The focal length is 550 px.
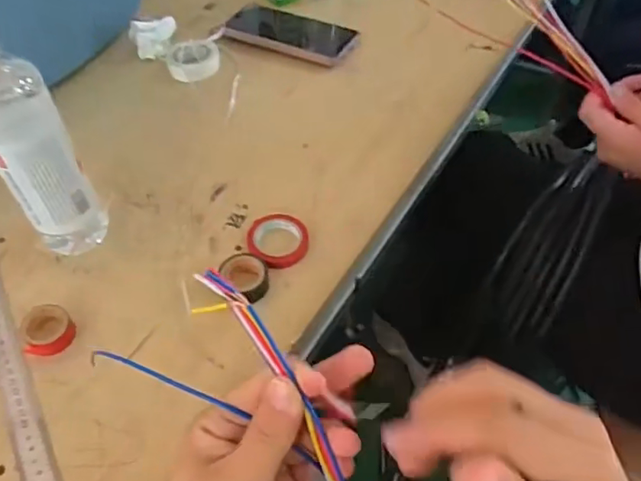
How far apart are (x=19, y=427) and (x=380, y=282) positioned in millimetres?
913

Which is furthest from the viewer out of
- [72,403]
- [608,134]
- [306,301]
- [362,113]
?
[362,113]

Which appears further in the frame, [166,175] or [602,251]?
[602,251]

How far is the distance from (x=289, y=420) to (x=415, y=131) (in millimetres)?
416

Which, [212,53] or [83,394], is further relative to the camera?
[212,53]

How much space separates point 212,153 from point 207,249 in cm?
12.8

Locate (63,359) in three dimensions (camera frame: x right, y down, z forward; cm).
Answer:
(-20.6, 9.4, 42.4)

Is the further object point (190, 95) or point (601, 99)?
point (190, 95)

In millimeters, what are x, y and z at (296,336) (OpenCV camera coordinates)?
(-20, 78, 441)

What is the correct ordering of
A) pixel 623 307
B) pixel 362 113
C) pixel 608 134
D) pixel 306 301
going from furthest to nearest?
1. pixel 623 307
2. pixel 362 113
3. pixel 608 134
4. pixel 306 301

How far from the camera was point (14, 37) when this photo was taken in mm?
554

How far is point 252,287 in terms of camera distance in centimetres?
44.8

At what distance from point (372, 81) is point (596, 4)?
90.9 centimetres

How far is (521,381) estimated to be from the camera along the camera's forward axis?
0.726 feet

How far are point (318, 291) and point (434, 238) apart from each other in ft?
2.477

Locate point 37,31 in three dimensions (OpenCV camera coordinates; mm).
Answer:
(-305, -225, 580)

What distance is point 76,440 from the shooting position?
384 millimetres

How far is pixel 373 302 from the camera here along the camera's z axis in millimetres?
1225

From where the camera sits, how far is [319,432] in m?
0.240

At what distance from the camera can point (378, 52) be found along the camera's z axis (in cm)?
66.9

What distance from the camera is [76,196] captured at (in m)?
0.450

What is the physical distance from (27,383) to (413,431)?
0.331m

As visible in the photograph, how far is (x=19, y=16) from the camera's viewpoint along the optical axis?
1.816 feet
